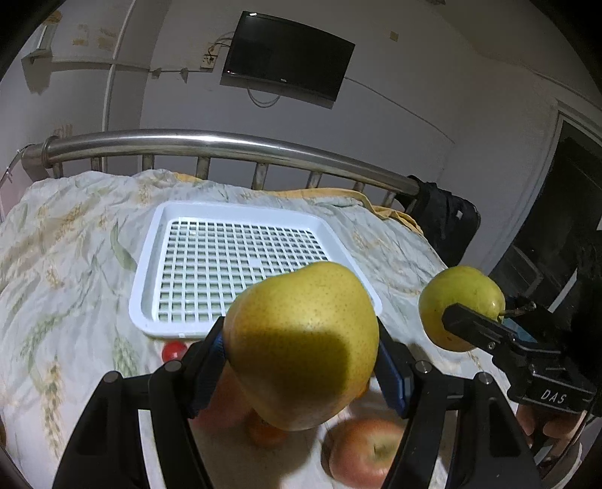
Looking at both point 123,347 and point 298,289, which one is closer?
point 298,289

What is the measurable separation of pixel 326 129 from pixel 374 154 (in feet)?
1.598

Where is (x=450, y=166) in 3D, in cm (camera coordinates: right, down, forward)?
(158.4, -96.5, 187.1)

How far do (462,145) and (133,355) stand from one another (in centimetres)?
268.4

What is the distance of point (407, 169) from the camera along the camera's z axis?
187.2cm

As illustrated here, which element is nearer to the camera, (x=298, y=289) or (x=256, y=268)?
(x=298, y=289)

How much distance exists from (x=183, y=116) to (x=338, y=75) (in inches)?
41.09

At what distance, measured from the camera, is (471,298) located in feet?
0.377

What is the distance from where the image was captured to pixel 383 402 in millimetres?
222

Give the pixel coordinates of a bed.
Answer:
(67, 240)

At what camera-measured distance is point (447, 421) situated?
20.4cm

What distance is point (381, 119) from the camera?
4.892 feet

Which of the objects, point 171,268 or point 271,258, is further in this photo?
point 271,258

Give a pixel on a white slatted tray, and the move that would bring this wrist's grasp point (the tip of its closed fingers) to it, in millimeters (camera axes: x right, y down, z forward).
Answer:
(150, 271), offset (-179, -20, 111)

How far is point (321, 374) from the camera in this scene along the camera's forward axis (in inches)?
2.74

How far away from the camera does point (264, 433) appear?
0.497ft

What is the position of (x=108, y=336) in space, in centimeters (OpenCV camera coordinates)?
(-20.3, 8.3, 17.7)

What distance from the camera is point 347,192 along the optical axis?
23.69 inches

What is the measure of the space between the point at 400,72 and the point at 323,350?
2.042 metres
